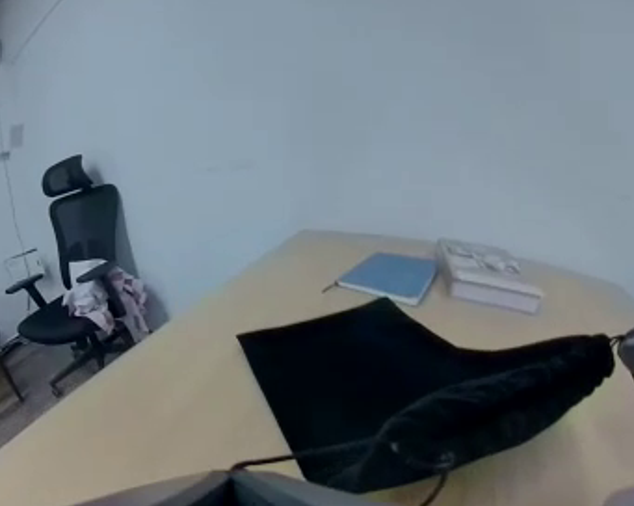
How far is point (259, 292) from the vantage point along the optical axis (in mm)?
488

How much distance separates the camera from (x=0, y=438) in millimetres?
560

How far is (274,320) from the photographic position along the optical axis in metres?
0.401

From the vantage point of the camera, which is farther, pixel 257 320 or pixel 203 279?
pixel 203 279

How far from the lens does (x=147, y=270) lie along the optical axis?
4.300 feet

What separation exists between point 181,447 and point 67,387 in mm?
1548

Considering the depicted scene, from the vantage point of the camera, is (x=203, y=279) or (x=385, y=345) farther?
(x=203, y=279)

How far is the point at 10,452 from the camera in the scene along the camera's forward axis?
4.55 inches

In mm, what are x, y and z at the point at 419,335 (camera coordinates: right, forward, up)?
(139, 370, -102)

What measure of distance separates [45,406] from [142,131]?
1.489 m

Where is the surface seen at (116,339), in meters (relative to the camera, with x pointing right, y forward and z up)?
(-1.140, 1.269, -0.452)

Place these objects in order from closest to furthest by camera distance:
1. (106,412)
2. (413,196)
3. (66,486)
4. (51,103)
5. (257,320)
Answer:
(66,486) < (106,412) < (257,320) < (413,196) < (51,103)

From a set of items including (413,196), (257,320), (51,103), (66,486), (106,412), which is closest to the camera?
(66,486)

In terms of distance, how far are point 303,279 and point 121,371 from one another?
1.210 ft

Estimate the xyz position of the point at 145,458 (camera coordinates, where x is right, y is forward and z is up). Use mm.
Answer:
(-138, 162, -172)

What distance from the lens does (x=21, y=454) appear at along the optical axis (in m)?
0.120

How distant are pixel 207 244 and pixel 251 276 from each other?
670 mm

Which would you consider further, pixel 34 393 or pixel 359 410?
pixel 34 393

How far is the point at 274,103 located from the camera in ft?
2.974

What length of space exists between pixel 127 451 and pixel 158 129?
1.225 m

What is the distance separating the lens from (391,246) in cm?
79.0

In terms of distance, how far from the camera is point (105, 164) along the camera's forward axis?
1192mm

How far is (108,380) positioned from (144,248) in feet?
4.002
